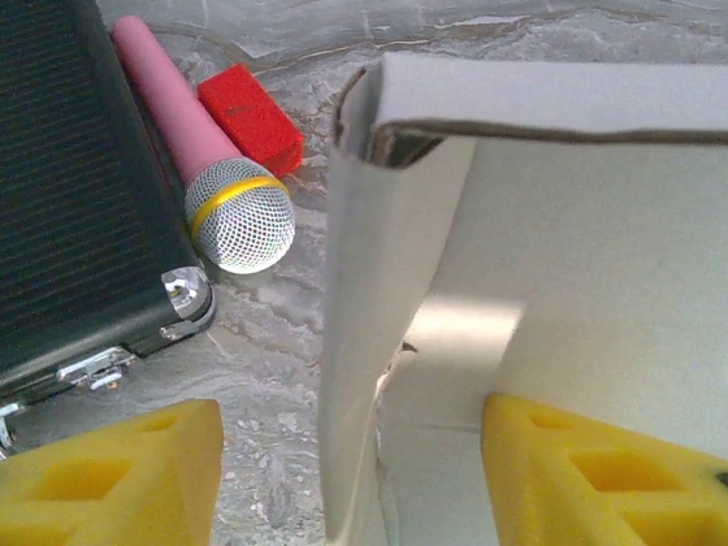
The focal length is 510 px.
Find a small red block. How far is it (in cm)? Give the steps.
Location: (251, 117)
Opposite edges: (214, 75), (296, 170)
Apparent span = √((296 - 214)² + (170 - 75)²) = 125 px
True span ≈ 6.8 cm
Depth = focal length × true span / apparent span = 510 × 6.8 / 125 = 27.7 cm
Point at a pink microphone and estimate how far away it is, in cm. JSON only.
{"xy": [212, 170], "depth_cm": 23.8}
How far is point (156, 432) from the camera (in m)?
0.076
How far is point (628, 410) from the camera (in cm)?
8.9
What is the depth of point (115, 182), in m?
0.211
